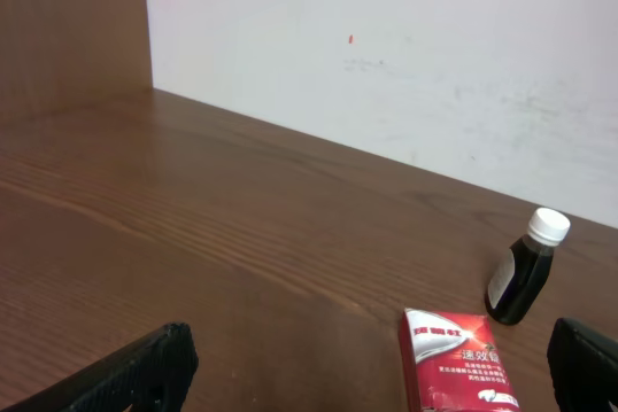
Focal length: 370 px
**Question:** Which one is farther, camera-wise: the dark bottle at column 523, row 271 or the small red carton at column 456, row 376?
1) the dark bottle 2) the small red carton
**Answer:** 1

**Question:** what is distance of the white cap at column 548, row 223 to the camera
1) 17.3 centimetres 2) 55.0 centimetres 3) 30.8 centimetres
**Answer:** 3

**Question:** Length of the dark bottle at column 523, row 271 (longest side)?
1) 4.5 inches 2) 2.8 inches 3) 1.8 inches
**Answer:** 1

